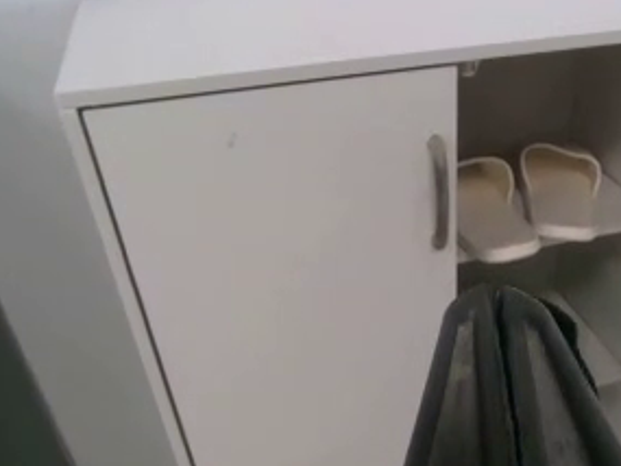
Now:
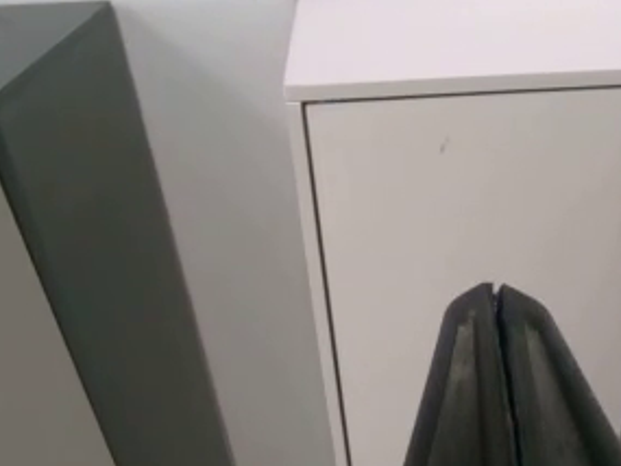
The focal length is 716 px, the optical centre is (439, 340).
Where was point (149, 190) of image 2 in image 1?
out of view
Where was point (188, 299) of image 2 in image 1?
[8, 329]
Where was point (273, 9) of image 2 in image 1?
[53, 20]
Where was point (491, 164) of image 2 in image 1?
[280, 155]
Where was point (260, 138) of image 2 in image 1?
[62, 153]
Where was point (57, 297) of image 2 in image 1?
out of view
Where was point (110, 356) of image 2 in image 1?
out of view
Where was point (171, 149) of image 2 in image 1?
out of view
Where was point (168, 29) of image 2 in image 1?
out of view
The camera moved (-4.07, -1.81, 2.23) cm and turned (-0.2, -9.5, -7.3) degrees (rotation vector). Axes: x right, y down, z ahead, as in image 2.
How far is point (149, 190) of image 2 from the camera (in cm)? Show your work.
Match in image 1: out of view, so can't triangulate
Depth ≈ 64.5 cm
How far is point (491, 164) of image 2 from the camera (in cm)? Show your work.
Match in image 1: (280, 155)
Lens distortion: small
Corrected for the turn = (280, 155) rotated by (0.2, 9.5, 7.3) degrees = (425, 145)
Shift in x = 425 − 491 = -66 px
Pixels from centre = 425 − 439 = -14 px
Depth = (focal length × move right − pixels from centre × move ahead) / shift = (716 × (-4.07) − (-14) × 2.23) / (-66) = (-2914.12 − (-31.22)) / (-66) = -2882.9 / (-66) = 43.7 cm
